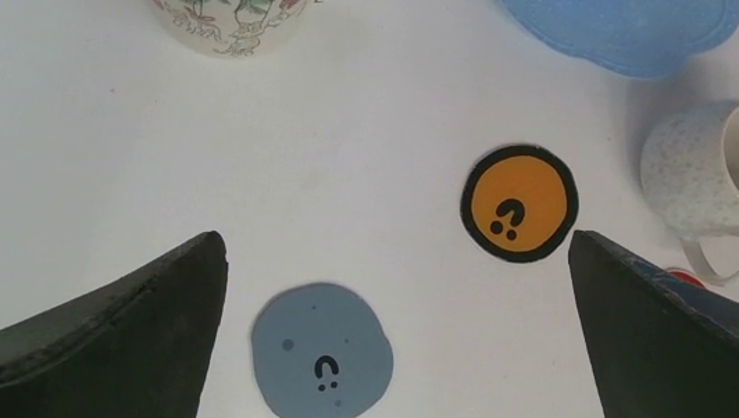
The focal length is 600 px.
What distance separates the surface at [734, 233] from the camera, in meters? Around 0.384 meters
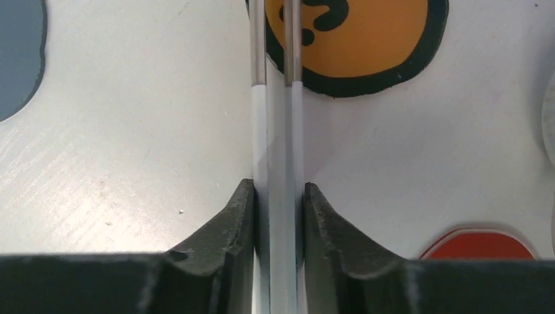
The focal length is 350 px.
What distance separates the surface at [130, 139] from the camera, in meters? Around 0.152 meters
